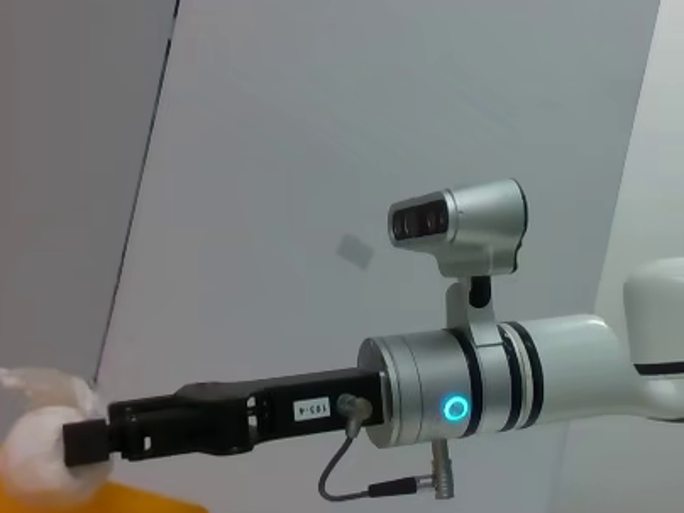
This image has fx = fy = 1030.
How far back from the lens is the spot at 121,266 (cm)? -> 92.1 cm
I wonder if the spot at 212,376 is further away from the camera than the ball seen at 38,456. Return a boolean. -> true
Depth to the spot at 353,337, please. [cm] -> 88.7 cm
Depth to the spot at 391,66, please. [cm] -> 88.9 cm
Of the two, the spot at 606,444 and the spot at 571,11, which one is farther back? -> the spot at 606,444
